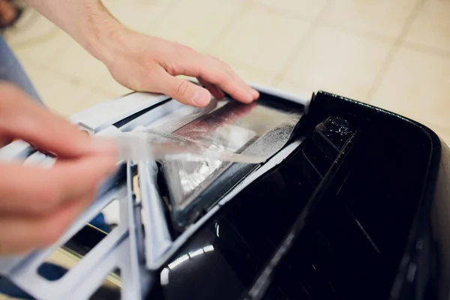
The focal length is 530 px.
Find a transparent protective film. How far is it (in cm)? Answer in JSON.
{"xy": [208, 149], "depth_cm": 54.7}
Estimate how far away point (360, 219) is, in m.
0.503
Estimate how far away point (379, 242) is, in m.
0.481
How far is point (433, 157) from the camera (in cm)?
49.6
